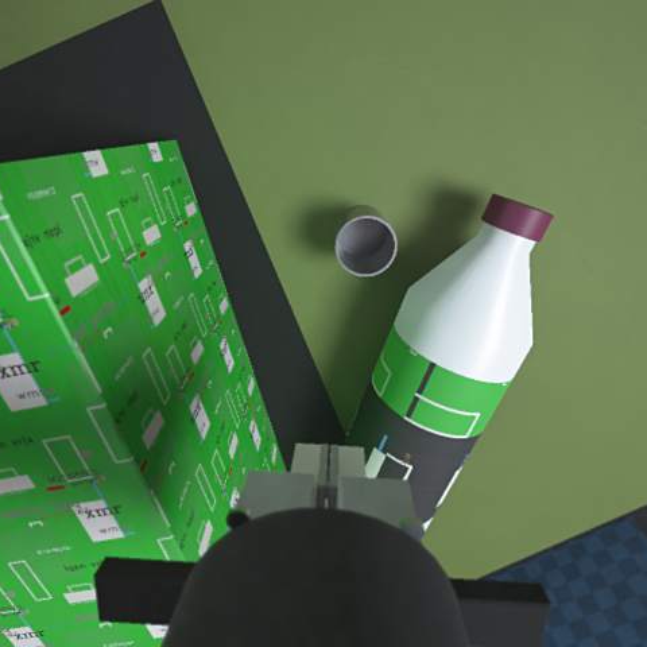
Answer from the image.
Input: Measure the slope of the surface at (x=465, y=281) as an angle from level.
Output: 52°
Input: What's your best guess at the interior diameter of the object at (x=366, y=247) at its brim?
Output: 3 cm
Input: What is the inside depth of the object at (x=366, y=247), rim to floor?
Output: 3 cm
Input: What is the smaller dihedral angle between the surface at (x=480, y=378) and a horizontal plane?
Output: 7°
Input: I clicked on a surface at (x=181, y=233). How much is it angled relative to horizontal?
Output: 90°
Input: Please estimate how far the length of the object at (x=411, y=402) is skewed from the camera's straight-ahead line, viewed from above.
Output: 16°
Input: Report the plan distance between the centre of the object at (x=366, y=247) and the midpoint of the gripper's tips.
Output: 5 cm
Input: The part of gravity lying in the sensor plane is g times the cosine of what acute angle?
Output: 65°
